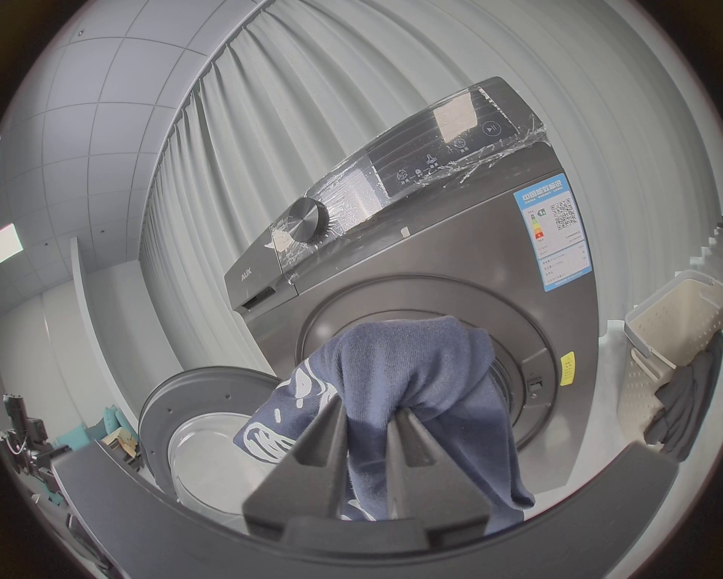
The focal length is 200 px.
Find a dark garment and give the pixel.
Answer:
(682, 403)

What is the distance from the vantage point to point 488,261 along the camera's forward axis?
185 millimetres

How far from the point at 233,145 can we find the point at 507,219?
4.661 feet

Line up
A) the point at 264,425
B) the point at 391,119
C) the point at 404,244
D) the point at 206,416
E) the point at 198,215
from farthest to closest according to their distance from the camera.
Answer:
the point at 198,215 > the point at 391,119 > the point at 206,416 > the point at 404,244 > the point at 264,425

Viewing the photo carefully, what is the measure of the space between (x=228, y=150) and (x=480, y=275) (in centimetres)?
146.8

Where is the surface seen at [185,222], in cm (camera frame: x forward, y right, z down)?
(126.1, -150.0, -56.5)

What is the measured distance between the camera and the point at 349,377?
2.79 inches

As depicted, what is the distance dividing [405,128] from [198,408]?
0.536m

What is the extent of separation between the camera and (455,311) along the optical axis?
0.729ft

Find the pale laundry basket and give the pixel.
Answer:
(670, 331)

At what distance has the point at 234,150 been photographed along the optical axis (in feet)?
2.924

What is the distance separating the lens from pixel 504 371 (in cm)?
21.3

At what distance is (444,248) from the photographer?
200 millimetres

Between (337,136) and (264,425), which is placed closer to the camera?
(264,425)

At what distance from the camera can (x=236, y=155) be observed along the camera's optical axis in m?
0.895

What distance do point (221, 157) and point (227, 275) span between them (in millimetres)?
1159

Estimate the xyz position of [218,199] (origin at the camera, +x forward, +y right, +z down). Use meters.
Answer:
(1.032, -0.940, -0.582)

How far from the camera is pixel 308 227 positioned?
0.781 ft

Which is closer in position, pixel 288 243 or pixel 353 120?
pixel 288 243
